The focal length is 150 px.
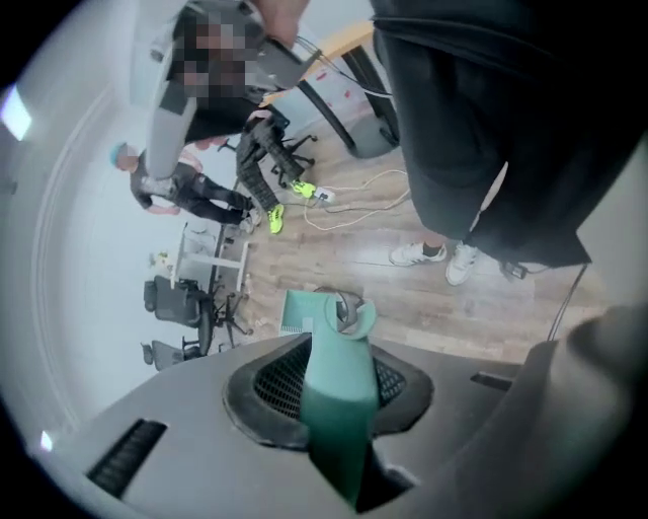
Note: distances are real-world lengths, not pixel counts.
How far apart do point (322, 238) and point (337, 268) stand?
0.256 meters

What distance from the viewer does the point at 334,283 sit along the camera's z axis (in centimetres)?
97.3

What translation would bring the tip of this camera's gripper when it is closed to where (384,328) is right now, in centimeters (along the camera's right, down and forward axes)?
(31.1, 32.0, 63.8)

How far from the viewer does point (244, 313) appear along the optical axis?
154.9 centimetres

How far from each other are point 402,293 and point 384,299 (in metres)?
0.102

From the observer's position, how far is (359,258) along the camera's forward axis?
2.979 feet

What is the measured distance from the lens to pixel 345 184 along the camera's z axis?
3.541 ft

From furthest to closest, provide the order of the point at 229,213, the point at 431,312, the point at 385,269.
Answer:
the point at 229,213 > the point at 385,269 > the point at 431,312

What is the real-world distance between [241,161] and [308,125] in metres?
1.150

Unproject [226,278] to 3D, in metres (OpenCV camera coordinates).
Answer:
(-1.427, 0.275, 1.989)

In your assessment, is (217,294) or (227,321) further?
(217,294)

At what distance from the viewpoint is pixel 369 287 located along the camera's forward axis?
2.762 feet

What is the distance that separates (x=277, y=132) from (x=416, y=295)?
1478mm

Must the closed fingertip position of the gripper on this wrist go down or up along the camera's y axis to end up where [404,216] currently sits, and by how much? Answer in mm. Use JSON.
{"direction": "up", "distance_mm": 298}

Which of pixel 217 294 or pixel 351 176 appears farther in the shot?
pixel 217 294

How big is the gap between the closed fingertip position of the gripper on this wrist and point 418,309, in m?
0.753

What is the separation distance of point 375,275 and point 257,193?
1185 millimetres

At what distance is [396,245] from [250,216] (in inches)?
68.78

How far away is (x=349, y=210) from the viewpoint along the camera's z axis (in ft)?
3.327

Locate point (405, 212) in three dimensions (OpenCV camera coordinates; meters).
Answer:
(0.462, -0.269, 0.796)

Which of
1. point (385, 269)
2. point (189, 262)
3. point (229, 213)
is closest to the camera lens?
point (385, 269)

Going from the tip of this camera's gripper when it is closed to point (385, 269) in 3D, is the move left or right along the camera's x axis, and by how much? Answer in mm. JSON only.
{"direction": "right", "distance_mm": 326}

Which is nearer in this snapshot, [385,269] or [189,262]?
[385,269]

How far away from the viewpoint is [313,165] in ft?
4.430

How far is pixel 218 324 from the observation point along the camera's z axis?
1.333m

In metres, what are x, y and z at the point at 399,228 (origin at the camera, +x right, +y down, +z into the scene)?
(0.421, -0.173, 0.804)

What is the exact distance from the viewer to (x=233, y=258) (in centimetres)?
195.9
